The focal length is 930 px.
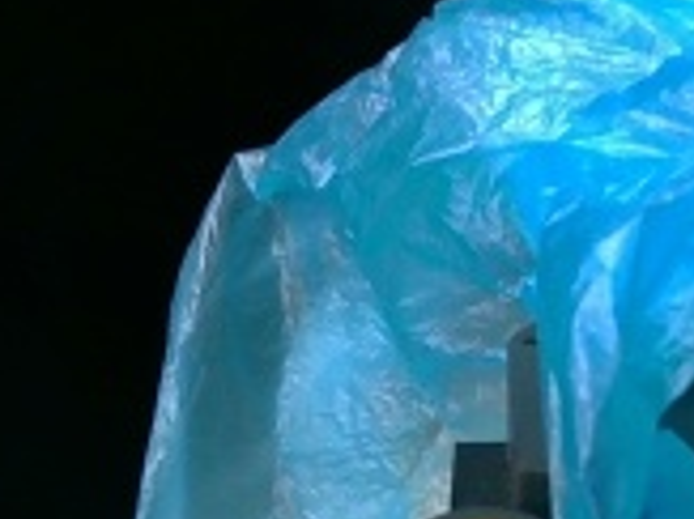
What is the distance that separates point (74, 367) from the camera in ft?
4.520

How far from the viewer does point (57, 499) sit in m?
1.463

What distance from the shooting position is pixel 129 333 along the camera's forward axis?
1378 millimetres

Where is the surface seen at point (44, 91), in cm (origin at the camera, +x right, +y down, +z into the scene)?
(-34.7, -19.5, 118.8)

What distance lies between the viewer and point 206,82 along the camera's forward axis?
4.114 feet

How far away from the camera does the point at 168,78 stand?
1232 mm

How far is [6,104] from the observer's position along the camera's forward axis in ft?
3.874

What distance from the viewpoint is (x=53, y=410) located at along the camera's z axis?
1397 mm

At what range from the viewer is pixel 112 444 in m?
1.475

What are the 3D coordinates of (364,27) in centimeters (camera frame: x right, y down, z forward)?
(2.9, -31.3, 129.8)

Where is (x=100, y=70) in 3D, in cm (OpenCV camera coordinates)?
(-28.7, -22.4, 119.9)

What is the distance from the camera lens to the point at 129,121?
4.072 feet
